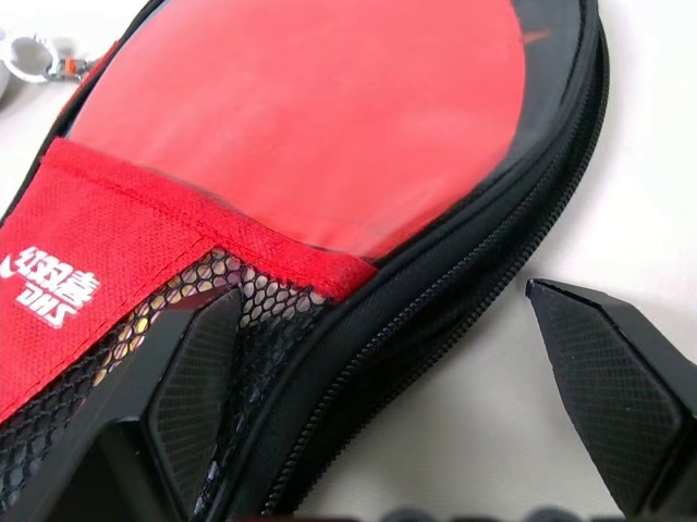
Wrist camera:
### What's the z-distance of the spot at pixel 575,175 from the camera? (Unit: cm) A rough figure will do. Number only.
11

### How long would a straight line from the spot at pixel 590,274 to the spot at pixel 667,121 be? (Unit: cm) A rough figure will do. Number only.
5

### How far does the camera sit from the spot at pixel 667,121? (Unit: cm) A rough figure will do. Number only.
12

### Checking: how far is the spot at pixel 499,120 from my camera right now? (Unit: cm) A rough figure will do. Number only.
11

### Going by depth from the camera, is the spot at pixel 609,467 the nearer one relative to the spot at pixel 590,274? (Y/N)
Y

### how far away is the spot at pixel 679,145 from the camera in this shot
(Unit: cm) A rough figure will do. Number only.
11

